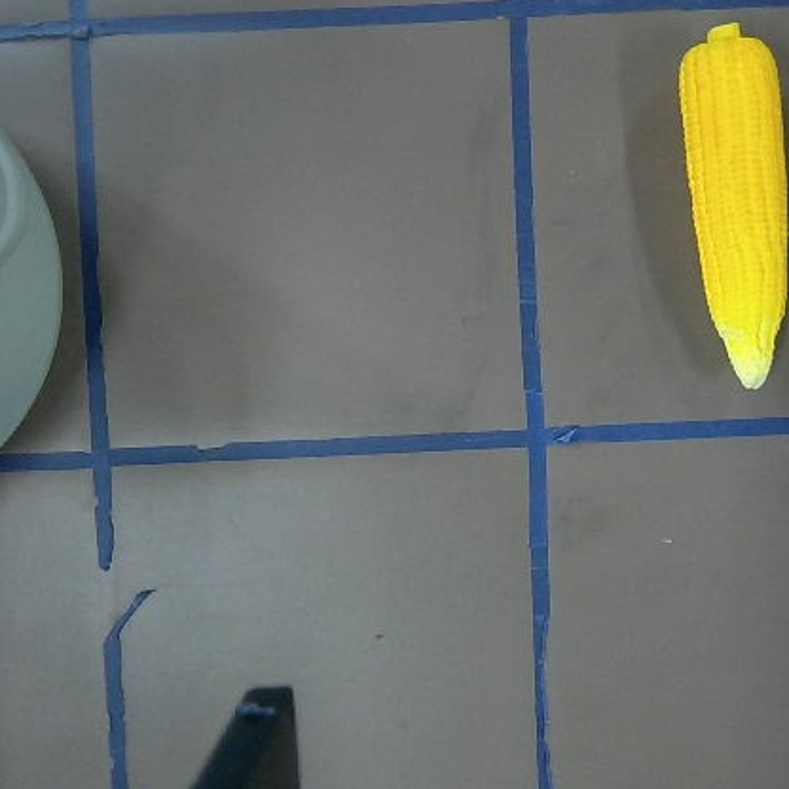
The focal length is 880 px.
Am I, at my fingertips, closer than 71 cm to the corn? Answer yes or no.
Yes
